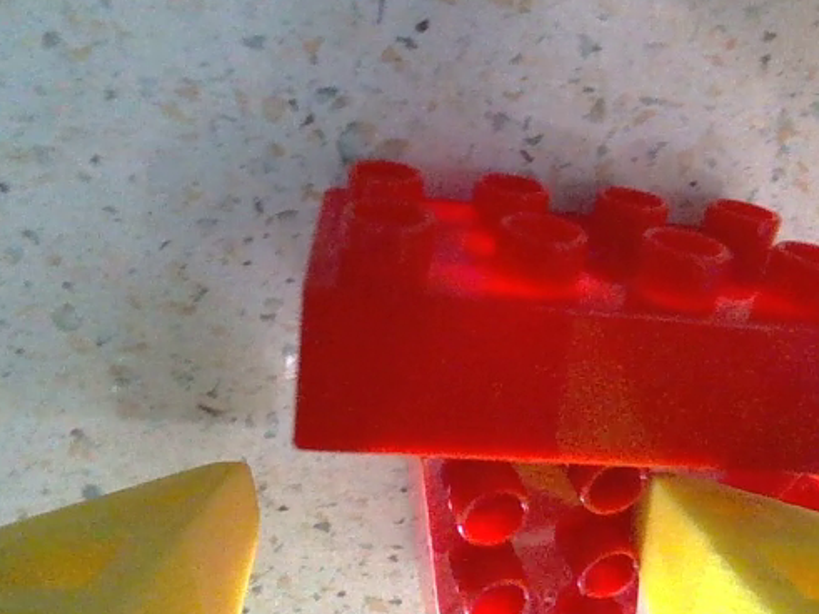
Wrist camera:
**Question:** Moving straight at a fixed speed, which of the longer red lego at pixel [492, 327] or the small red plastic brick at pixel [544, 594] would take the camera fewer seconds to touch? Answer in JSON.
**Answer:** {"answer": "the longer red lego"}

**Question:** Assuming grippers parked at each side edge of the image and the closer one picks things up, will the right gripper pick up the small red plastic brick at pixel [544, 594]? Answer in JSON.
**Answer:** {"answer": "yes"}

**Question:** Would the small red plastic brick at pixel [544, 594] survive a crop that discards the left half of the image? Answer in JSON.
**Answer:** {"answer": "yes"}

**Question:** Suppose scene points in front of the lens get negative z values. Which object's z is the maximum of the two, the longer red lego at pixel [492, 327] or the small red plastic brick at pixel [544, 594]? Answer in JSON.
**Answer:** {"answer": "the longer red lego"}

